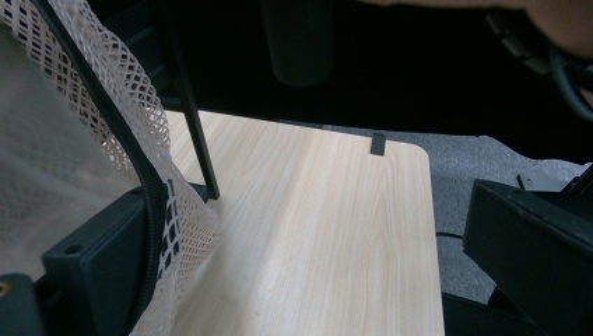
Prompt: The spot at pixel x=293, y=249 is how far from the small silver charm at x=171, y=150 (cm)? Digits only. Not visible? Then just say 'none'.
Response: none

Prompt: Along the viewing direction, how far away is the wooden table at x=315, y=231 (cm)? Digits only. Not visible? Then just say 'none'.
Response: 36.6

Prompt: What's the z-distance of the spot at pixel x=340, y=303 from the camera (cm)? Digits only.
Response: 30.7

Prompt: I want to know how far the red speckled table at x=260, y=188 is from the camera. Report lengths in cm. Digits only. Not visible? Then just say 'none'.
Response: none

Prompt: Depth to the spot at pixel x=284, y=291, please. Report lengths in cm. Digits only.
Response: 31.3

